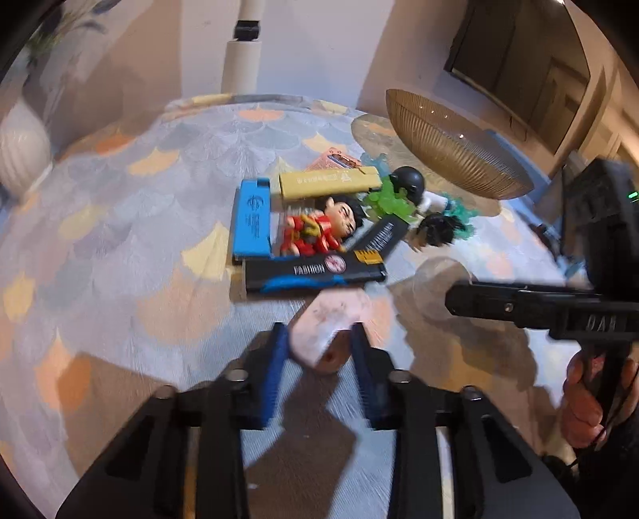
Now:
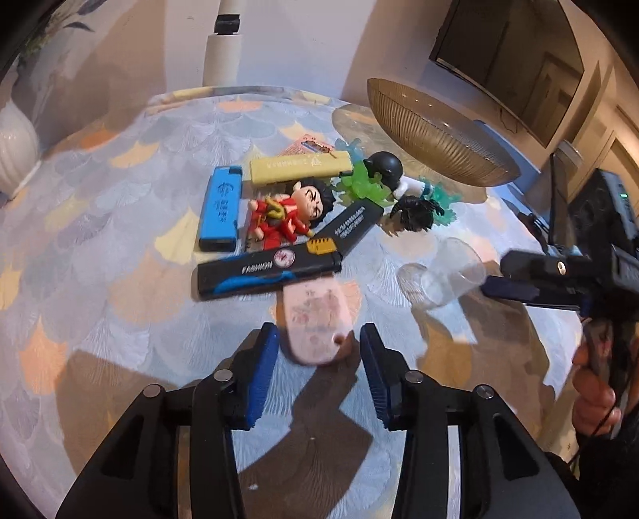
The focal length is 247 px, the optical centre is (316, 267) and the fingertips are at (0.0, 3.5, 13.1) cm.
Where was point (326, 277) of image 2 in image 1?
[359, 288]
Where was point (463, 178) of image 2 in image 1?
[478, 191]
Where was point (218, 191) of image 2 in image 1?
[248, 205]
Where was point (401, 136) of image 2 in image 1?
[421, 149]
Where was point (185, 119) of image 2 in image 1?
[205, 127]
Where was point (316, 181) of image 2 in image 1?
[348, 198]
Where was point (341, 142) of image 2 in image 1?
[366, 156]
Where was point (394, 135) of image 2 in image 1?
[414, 148]
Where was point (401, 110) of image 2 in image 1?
[419, 123]
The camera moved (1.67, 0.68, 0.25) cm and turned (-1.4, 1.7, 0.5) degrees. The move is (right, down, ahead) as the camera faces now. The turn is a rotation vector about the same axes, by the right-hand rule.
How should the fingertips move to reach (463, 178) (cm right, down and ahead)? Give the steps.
In image 1: (478, 191)
Lens distortion: too large to triangulate
Depth ≈ 24.8 cm
Right of the camera ≈ 17.8 cm
Down from the camera ≈ -10.8 cm
Offset = (right, down, depth) - fingertips = (17.8, -10.8, 24.8) - (0.0, 3.5, 13.1) = (17.8, -14.3, 11.7) cm
Is that point where the fingertips would close? no
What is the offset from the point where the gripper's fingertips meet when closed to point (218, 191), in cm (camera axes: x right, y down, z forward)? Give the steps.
In image 1: (248, 205)
Lens distortion: too large to triangulate
Depth ≈ 15.9 cm
Right of the camera ≈ -6.9 cm
Down from the camera ≈ -5.3 cm
Offset = (right, down, depth) - fingertips = (-6.9, -5.3, 15.9) - (0.0, 3.5, 13.1) = (-6.9, -8.8, 2.8) cm
Is that point where the fingertips would close? no
